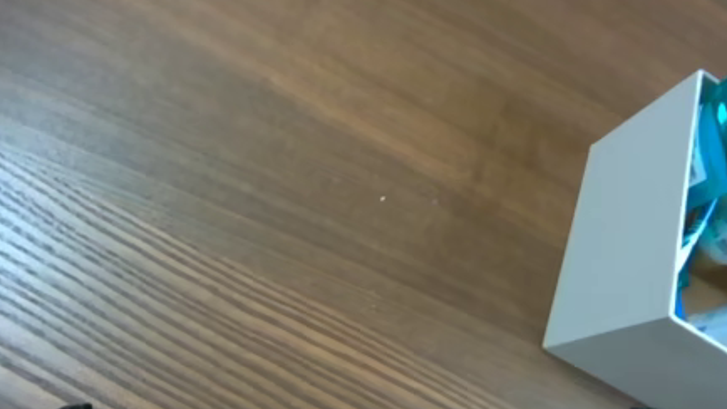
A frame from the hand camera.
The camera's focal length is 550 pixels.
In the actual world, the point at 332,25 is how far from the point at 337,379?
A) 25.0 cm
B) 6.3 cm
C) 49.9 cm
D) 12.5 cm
A
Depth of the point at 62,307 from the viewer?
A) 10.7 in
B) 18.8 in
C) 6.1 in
A
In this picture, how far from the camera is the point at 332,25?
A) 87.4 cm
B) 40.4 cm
B
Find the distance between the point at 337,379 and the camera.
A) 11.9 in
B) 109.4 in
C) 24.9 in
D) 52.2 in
A
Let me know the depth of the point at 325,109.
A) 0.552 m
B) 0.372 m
B
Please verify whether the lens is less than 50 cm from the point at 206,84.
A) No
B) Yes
B
